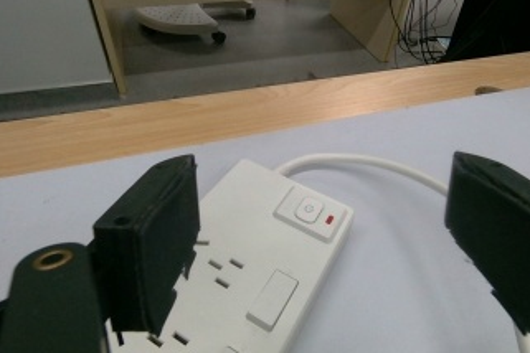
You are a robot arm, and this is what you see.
> Which one is more distant from the lens: the white switch @ (x=268, y=307) or the power strip @ (x=274, y=225)?
The power strip
> How big is the white switch @ (x=268, y=307) along its longest side? Roughly is fine.
About 3 cm
> Does the width of the white switch @ (x=268, y=307) exceed 3 cm?
Nope
